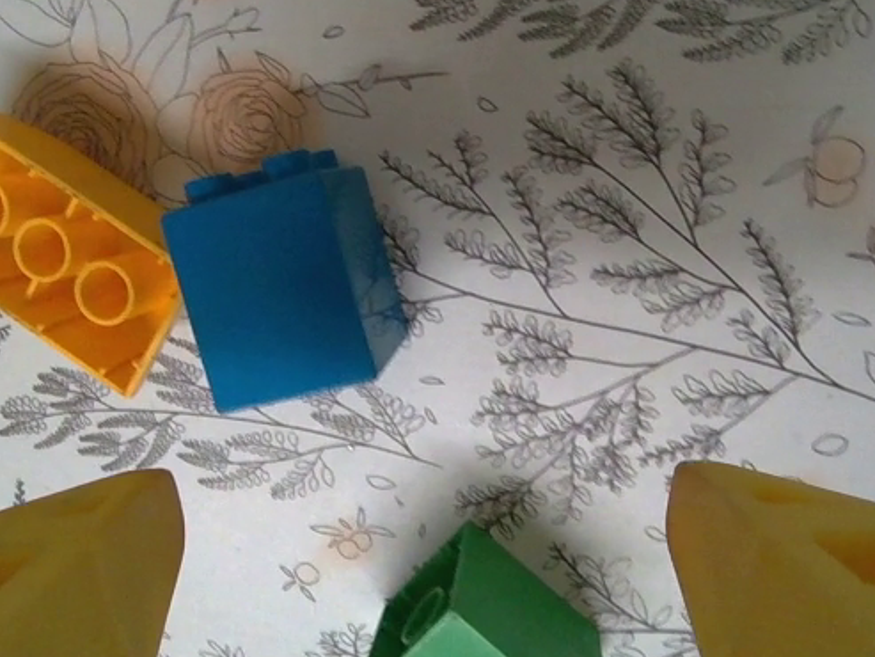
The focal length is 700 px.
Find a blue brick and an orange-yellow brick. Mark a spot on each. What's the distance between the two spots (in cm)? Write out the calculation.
Blue brick: at (288, 281), depth: about 12.2 cm
Orange-yellow brick: at (31, 263), depth: about 14.2 cm
Gap across the image: about 5.7 cm
Depth gap = 14.2 - 12.2 = 2.0 cm
Distance = sqrt(gap across the image^2 + depth gap^2) = sqrt(5.7^2 + 2.0^2) = 6.0 cm
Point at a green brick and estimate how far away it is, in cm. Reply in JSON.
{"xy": [483, 613], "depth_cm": 13.0}
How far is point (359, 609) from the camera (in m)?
0.162
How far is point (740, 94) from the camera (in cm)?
13.5
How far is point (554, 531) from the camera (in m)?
0.152
